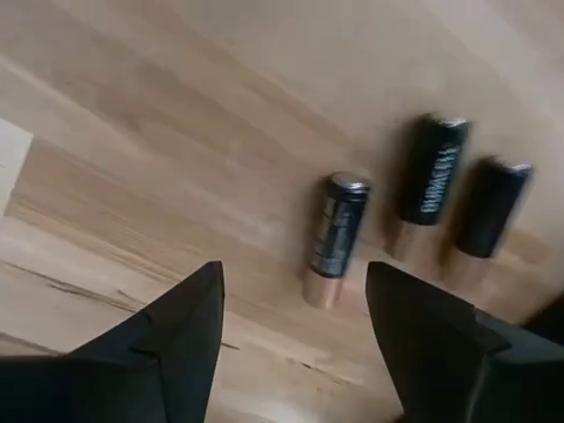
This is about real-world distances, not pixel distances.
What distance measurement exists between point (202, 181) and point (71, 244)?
0.05 meters

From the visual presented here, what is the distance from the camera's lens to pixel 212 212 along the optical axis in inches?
5.12

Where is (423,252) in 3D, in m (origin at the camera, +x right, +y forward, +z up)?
(0.054, 0.148, -0.015)

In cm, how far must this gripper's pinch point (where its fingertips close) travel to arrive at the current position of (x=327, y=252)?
2.8

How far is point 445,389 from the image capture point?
70 mm

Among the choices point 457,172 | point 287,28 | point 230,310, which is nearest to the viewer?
point 287,28

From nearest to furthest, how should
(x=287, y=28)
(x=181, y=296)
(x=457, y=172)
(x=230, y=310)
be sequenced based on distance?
(x=181, y=296) < (x=287, y=28) < (x=457, y=172) < (x=230, y=310)

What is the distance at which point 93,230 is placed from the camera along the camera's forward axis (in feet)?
0.42

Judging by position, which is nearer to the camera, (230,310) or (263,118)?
(263,118)

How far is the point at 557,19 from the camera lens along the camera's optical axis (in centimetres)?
10.9

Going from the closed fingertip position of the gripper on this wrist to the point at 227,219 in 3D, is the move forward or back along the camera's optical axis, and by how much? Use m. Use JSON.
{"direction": "forward", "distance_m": 0.023}

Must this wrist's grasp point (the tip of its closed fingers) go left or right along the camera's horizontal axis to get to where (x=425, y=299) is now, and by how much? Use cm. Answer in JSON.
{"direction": "right", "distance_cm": 2.5}

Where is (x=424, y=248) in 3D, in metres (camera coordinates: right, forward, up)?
(0.054, 0.147, -0.014)

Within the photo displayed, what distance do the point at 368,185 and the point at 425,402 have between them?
2.67 inches

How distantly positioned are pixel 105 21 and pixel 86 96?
0.85 inches

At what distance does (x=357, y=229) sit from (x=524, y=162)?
60 mm

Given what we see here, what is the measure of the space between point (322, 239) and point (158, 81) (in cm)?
7.3

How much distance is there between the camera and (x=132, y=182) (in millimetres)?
122

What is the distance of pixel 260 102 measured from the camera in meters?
0.11

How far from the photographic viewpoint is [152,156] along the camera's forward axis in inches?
4.64

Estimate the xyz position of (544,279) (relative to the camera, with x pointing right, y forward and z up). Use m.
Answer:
(0.108, 0.162, -0.028)

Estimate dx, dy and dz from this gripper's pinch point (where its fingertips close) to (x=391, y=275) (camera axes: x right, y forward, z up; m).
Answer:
(0.022, -0.013, 0.003)

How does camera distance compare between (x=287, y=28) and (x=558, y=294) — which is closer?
(x=287, y=28)

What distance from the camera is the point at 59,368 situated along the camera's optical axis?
33 millimetres

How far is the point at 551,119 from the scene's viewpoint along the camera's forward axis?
0.409 feet

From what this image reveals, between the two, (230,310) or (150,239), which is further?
(230,310)

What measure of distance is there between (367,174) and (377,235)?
2.6 cm
